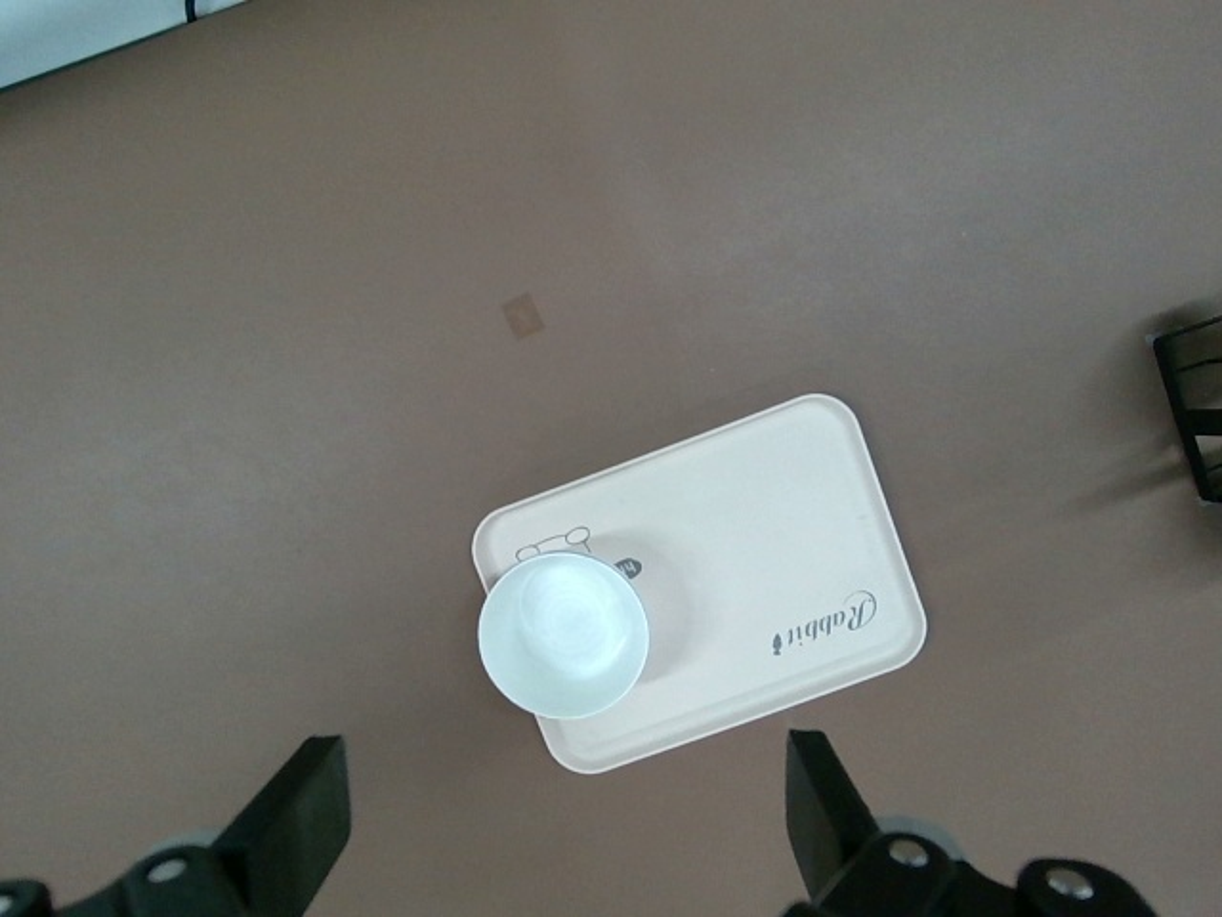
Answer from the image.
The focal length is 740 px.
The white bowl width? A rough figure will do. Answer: Around 12 cm.
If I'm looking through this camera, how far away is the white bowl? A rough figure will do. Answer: Around 55 cm.
